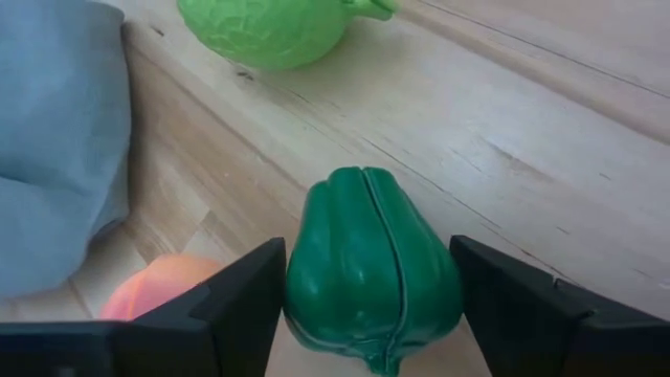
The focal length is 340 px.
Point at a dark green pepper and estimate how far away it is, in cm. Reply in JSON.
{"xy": [373, 266], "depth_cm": 7.9}
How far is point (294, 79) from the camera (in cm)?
14.9
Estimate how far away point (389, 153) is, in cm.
12.5
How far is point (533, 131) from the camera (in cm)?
10.7
